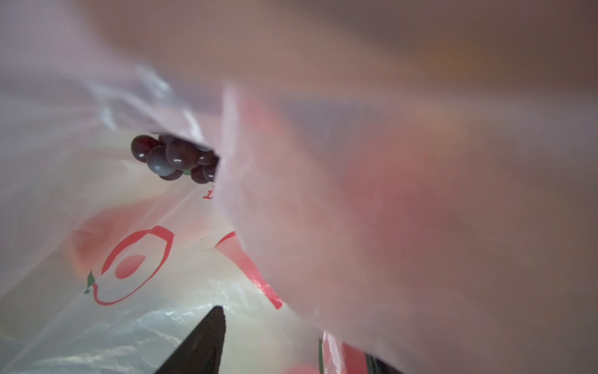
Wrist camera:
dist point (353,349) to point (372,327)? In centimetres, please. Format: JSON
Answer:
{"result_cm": 4.5}
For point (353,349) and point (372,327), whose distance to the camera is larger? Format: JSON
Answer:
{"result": "point (353,349)"}
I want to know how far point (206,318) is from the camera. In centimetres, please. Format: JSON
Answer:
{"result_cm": 8.2}
